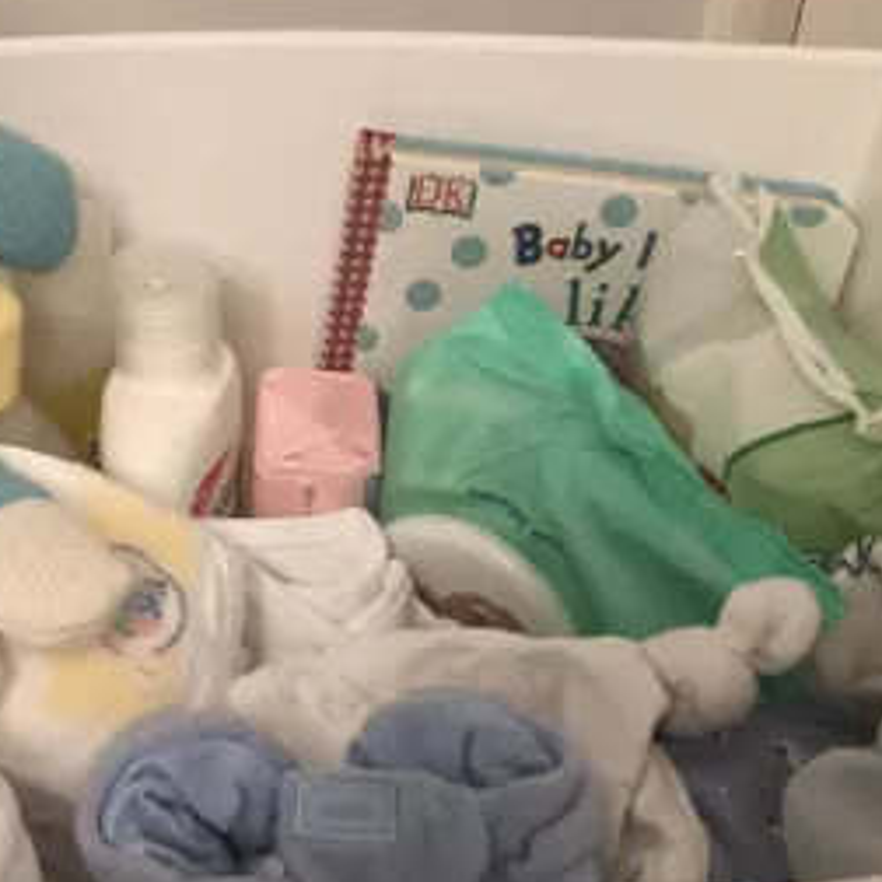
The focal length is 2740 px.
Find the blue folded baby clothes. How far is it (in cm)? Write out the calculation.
Pixel: (344, 820)
Endpoints: (78, 820), (603, 813)
Apparent size = √((603 - 78)² + (820 - 813)²) = 525 px
Real size ≈ 15.2 cm
Depth = focal length · real size / apparent size = 2740 · 15.2 / 525 = 79.3 cm
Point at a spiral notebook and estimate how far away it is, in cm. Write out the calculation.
Pixel: (516, 236)
Endpoints: (341, 257), (845, 215)
Apparent size = √((845 - 341)² + (257 - 215)²) = 506 px
Real size ≈ 18.6 cm
Depth = focal length · real size / apparent size = 2740 · 18.6 / 506 = 100.7 cm
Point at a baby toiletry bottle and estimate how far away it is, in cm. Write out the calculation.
Pixel: (75, 330)
Endpoints: (75, 449), (85, 197)
Apparent size = √((85 - 75)² + (449 - 197)²) = 252 px
Real size ≈ 9.2 cm
Depth = focal length · real size / apparent size = 2740 · 9.2 / 252 = 100.0 cm
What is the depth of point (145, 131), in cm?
98.8
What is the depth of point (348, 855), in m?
0.785
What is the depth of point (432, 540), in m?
0.964
